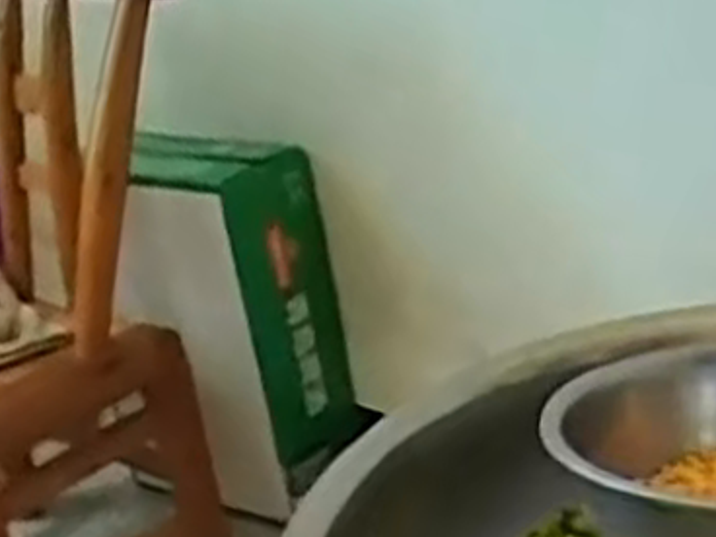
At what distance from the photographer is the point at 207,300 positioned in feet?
4.755

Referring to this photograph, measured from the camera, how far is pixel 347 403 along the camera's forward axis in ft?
5.074

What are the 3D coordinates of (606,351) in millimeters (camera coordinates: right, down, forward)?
(142, 47, 800)

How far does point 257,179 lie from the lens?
1.390 metres

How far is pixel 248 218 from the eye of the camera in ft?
4.557

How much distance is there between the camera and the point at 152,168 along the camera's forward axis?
1.443 metres

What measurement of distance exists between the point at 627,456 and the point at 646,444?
1.3cm

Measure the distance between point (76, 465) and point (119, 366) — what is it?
157 mm

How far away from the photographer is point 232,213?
137.9cm

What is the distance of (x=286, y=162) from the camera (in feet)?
4.624

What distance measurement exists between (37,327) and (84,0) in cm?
30.5

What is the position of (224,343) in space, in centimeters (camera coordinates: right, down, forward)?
(-13.4, 7.8, 147.5)

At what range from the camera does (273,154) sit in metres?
1.419

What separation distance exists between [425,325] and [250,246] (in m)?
0.189

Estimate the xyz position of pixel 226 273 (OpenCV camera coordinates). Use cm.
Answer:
(-12.6, 0.6, 141.3)

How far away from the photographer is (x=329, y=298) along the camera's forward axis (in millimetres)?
1480

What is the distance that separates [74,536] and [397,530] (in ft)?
2.880

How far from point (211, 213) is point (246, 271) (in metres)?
0.075
